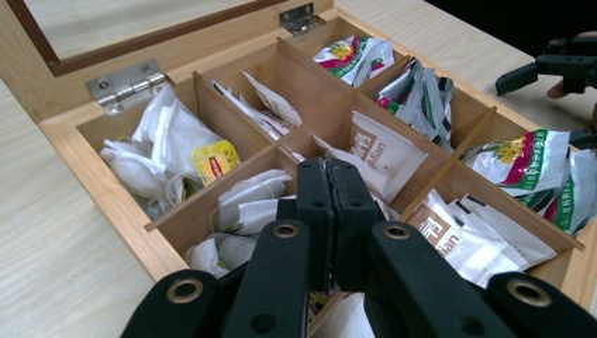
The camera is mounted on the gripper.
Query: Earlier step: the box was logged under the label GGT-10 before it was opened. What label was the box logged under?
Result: GGT-10
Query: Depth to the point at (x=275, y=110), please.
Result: 8.0in
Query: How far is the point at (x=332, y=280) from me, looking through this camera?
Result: 3.5in
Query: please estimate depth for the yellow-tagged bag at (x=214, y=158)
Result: 6.3in
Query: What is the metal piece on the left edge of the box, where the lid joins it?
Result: A hinge
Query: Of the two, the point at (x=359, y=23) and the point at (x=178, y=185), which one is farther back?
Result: the point at (x=359, y=23)
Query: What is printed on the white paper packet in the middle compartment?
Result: Brown lettering and a small design
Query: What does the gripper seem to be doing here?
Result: Sorting or picking up packets
